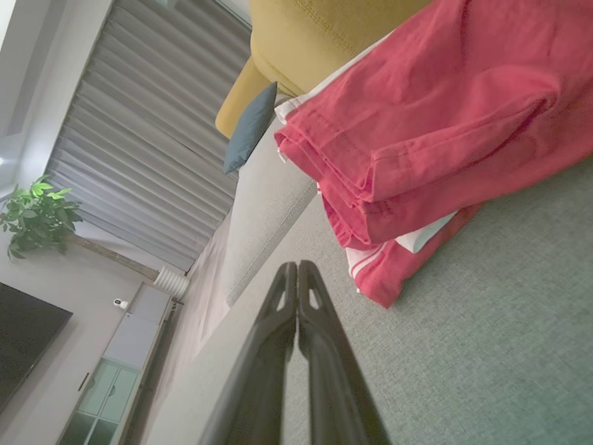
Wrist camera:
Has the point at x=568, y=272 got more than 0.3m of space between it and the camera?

No

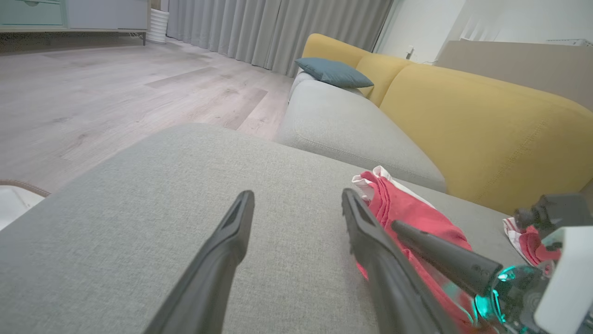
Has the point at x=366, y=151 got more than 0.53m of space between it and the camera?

Yes

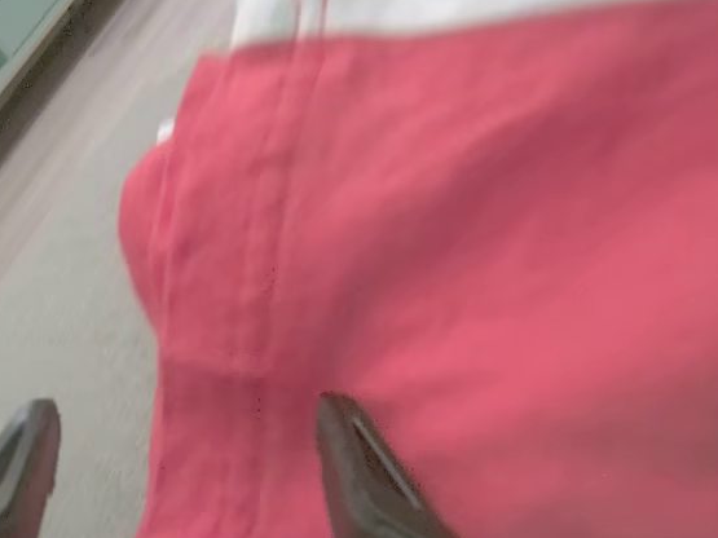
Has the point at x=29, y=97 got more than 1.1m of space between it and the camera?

Yes

